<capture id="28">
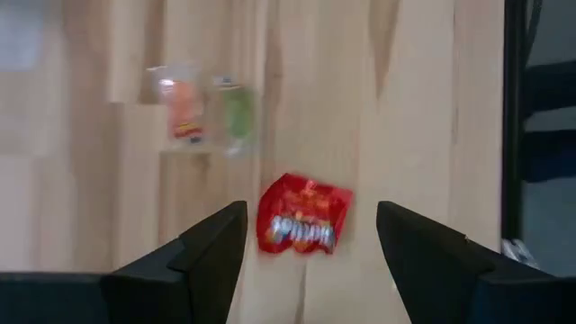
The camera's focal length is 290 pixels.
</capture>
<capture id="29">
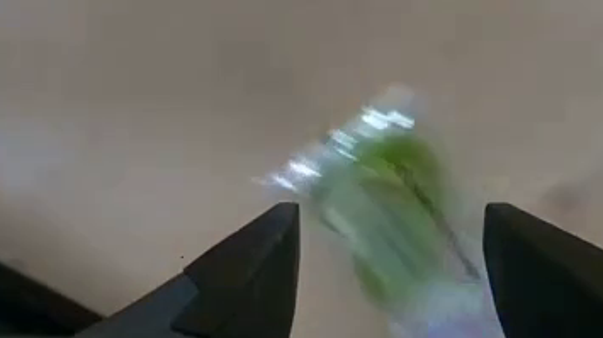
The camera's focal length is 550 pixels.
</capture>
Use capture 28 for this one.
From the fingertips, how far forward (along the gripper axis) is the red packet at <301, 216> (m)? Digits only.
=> 0.120
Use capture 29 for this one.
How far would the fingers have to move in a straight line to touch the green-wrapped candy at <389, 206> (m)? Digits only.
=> 0.024
